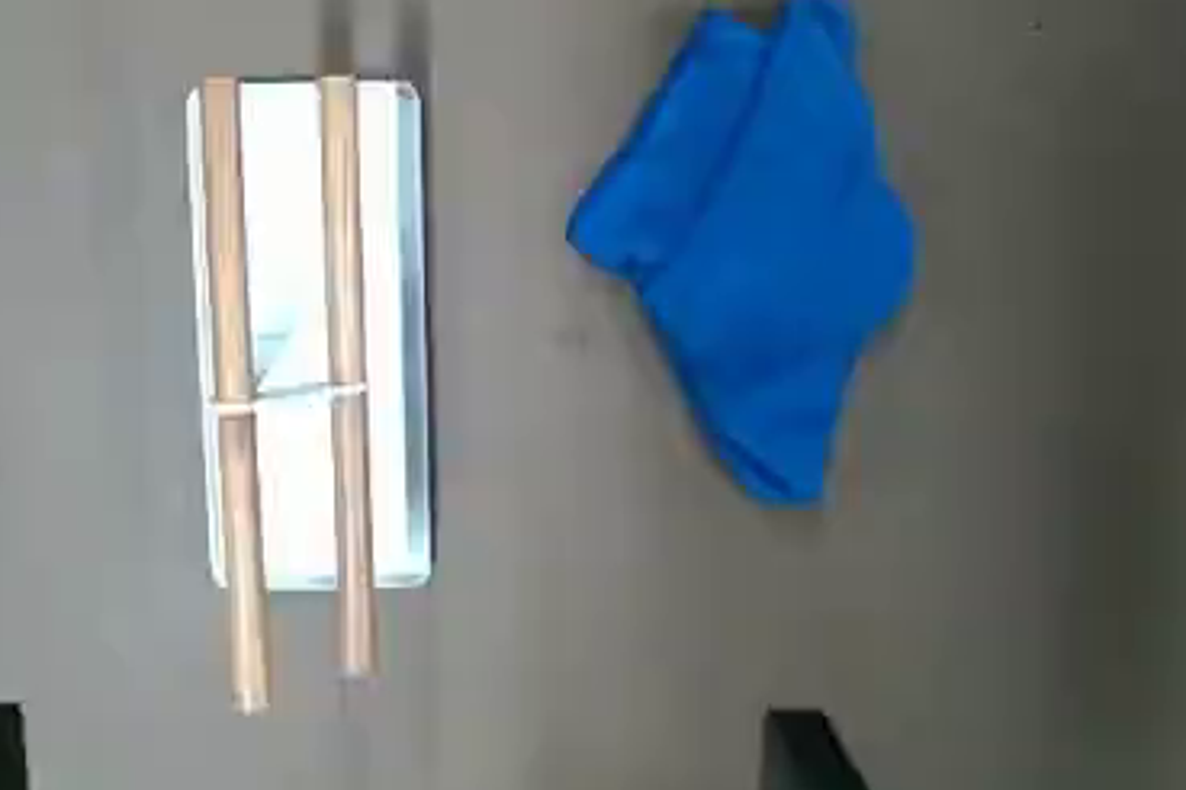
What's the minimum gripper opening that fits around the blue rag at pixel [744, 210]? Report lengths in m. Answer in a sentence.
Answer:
The true width of the blue rag at pixel [744, 210] is 0.152 m.
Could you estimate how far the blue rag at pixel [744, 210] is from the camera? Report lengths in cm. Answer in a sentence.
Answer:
The blue rag at pixel [744, 210] is at a depth of 57.0 cm.
